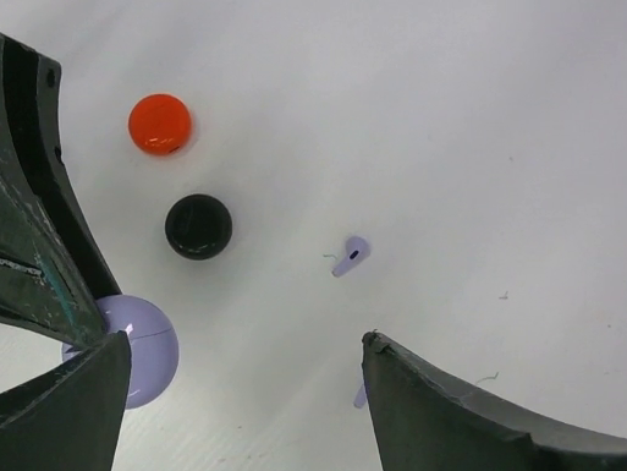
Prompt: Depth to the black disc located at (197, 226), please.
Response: 0.339 metres

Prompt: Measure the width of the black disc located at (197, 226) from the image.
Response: 0.047 metres

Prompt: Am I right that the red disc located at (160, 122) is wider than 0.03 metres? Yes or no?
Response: yes

